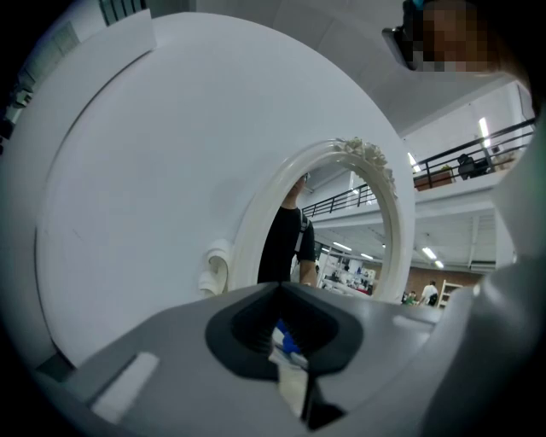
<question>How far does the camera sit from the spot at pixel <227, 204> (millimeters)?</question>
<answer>about 231 millimetres</answer>
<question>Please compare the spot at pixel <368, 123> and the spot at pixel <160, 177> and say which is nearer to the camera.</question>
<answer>the spot at pixel <160, 177></answer>
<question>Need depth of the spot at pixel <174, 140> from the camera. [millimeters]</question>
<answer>about 206 millimetres</answer>
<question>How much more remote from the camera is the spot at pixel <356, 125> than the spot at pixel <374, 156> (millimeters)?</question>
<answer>about 57 millimetres</answer>
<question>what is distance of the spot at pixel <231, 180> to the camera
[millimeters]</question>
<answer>about 233 millimetres</answer>
